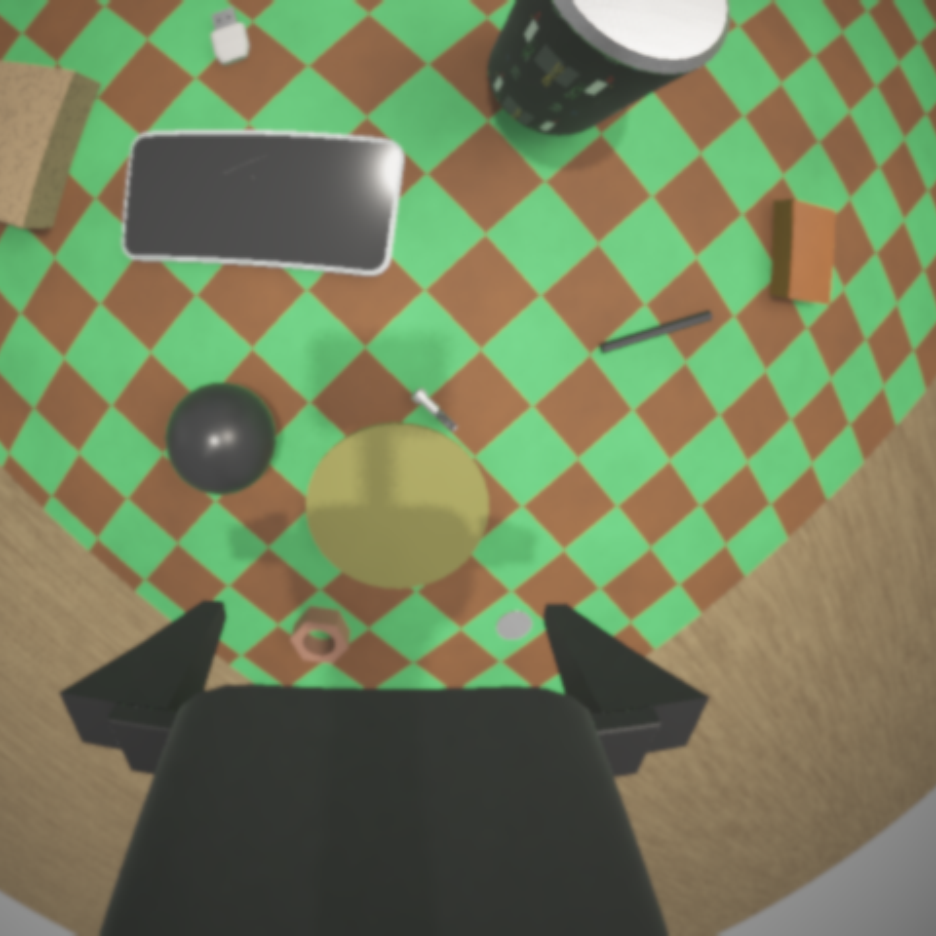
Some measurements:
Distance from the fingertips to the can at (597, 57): 0.183 metres.
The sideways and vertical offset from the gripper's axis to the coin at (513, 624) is 0.081 metres right and 0.124 metres down.
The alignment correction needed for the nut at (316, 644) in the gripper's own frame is 0.046 metres left and 0.136 metres down.
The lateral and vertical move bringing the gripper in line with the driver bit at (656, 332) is 0.144 metres right and 0.065 metres up.
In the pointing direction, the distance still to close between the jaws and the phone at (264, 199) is 0.144 metres.
